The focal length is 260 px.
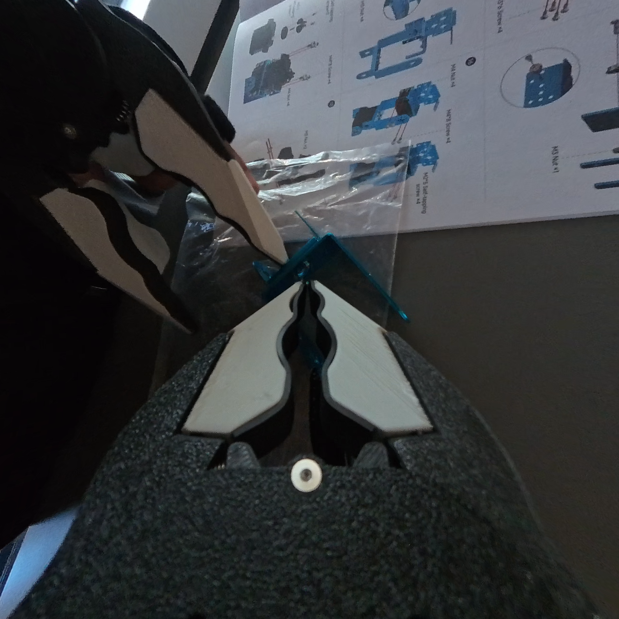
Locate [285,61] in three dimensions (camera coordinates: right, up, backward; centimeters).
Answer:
(-1.9, 19.7, -20.6)

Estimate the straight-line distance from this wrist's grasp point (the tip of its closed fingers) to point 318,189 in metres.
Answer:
0.074

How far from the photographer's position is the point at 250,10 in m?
0.228

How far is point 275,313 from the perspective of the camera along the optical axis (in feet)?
0.348

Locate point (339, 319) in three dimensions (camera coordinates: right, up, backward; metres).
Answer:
(0.012, -0.004, -0.103)

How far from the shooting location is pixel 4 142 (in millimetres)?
115

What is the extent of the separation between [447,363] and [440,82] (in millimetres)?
168

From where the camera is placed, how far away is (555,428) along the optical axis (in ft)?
0.381

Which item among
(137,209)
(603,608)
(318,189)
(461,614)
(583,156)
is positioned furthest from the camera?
(137,209)

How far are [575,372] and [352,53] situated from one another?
0.236 metres

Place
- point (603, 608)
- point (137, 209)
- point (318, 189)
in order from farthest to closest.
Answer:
point (137, 209) → point (318, 189) → point (603, 608)

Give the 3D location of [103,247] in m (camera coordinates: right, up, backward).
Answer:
(-0.111, 0.034, -0.141)

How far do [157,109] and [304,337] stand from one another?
0.135 meters

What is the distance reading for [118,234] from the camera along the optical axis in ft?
0.476

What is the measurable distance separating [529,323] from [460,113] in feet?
0.410

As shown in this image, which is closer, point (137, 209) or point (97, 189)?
point (97, 189)

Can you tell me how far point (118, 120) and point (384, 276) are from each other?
0.505 feet

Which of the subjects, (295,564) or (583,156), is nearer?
(295,564)

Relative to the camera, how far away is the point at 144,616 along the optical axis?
0.036 meters

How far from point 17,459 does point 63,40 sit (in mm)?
291

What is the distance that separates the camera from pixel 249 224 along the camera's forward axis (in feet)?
0.458

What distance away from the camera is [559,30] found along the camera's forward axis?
137mm

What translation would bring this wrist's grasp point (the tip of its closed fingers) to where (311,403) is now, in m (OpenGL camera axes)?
(0.002, -0.073, -0.008)

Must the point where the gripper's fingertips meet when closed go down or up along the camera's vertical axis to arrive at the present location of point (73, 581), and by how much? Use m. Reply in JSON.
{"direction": "down", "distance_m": 0.058}

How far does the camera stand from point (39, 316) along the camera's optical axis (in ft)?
0.662

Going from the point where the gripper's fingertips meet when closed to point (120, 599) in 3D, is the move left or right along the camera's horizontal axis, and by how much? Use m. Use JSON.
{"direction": "left", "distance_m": 0.027}

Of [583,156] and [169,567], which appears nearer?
[169,567]
